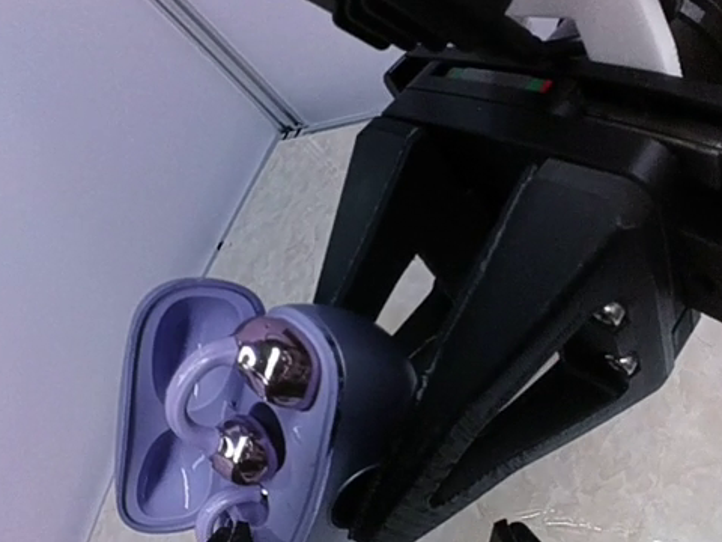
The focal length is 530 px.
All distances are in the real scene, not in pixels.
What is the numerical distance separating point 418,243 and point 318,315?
37mm

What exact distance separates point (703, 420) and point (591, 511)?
97 mm

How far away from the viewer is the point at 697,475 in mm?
279

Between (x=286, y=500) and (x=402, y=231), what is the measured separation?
0.06 metres

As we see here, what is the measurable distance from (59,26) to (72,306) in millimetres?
385

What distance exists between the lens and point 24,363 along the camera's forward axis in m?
0.58

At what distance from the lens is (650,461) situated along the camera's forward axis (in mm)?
304

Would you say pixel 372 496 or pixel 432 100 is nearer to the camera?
pixel 372 496

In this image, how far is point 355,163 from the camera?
12.0 cm

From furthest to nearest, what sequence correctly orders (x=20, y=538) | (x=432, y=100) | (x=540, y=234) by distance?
(x=20, y=538) > (x=432, y=100) > (x=540, y=234)

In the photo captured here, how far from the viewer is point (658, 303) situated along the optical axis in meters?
0.09

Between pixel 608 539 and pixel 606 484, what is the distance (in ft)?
0.13

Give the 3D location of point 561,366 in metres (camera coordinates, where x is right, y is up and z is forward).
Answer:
(0.043, -0.020, 0.108)

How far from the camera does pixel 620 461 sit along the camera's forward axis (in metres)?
0.32

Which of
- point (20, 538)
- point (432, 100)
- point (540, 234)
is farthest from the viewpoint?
point (20, 538)

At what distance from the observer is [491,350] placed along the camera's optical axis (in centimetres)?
8.1

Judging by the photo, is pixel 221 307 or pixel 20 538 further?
pixel 20 538

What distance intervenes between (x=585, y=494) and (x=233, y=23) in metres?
0.76

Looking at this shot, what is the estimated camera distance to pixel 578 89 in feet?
0.30

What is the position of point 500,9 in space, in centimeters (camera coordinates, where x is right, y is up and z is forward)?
(1.9, 3.6, 6.6)

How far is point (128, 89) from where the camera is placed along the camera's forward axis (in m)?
0.68

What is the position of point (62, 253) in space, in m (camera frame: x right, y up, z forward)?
(-0.392, 0.025, 0.624)

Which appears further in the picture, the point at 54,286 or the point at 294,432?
the point at 54,286
